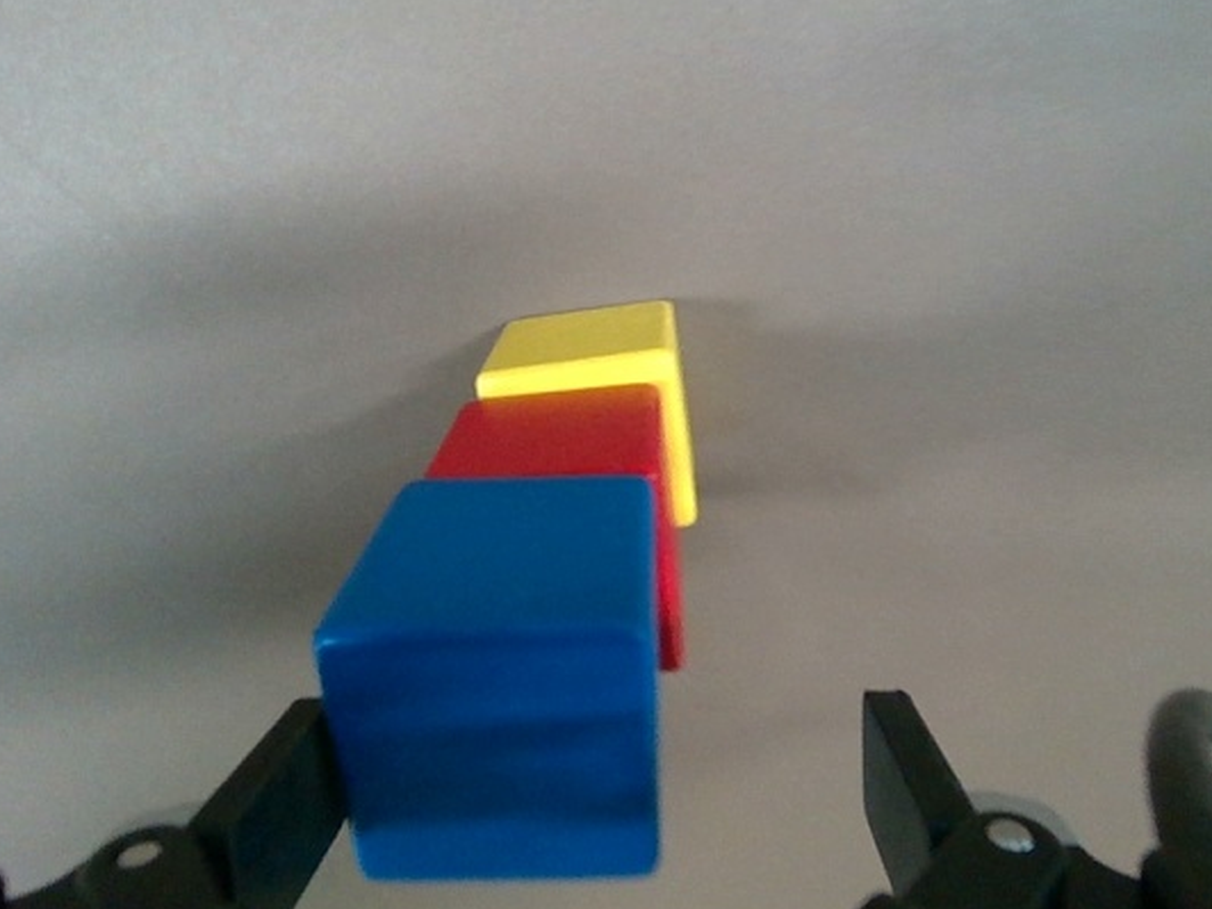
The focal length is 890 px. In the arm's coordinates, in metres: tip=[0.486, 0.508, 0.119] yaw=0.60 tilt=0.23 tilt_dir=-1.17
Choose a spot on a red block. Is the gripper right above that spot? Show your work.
Red block: at (602, 429)
Spot straight below the gripper: (603, 707)
Gap right in the image ≈ -0.003 m
Gap up in the image ≈ 0.038 m
Image right, in the arm's axes = (cos(yaw), sin(yaw)) = (cos(0.60), sin(0.60)) = (0.825, 0.565)
Image up, in the arm's axes = (-sin(yaw), cos(yaw)) = (-0.565, 0.825)
Move = gap right · image right + gap up · image up = -0.003 · (0.825, 0.565) + 0.038 · (-0.565, 0.825) = (-0.024, 0.030) m
Target = tip + move = (0.486, 0.508) + (-0.024, 0.030) = (0.462, 0.538) m
Distance to move = √((-0.024)² + 0.030²) = 0.038 m
Lined up (within 0.02 m)? 0.038 ≥ 0.02, so no
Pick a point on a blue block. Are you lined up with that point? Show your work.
Blue block: at (486, 639)
Spot straight below the gripper: (603, 707)
Gap right in the image ≈ -0.013 m
Gap up in the image ≈ 0.032 m
Image right, in the arm's axes = (cos(yaw), sin(yaw)) = (cos(0.60), sin(0.60)) = (0.825, 0.565)
Image up, in the arm's axes = (-sin(yaw), cos(yaw)) = (-0.565, 0.825)
Move = gap right · image right + gap up · image up = -0.013 · (0.825, 0.565) + 0.032 · (-0.565, 0.825) = (-0.029, 0.019) m
Target = tip + move = (0.486, 0.508) + (-0.029, 0.019) = (0.457, 0.527) m
Distance to move = √((-0.029)² + 0.019²) = 0.035 m
Lined up (within 0.02 m)? 0.035 ≥ 0.02, so no
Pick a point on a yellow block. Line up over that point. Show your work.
Yellow block: at (607, 347)
Spot straight below the gripper: (603, 707)
Gap right in the image ≈ -0.005 m
Gap up in the image ≈ 0.046 m
Image right, in the arm's axes = (cos(yaw), sin(yaw)) = (cos(0.60), sin(0.60)) = (0.825, 0.565)
Image up, in the arm's axes = (-sin(yaw), cos(yaw)) = (-0.565, 0.825)
Move = gap right · image right + gap up · image up = -0.005 · (0.825, 0.565) + 0.046 · (-0.565, 0.825) = (-0.030, 0.035) m
Target = tip + move = (0.486, 0.508) + (-0.030, 0.035) = (0.456, 0.543) m
Distance to move = √((-0.030)² + 0.035²) = 0.046 m
Lined up before moving (within 0.02 m)? 0.046 ≥ 0.02, so no
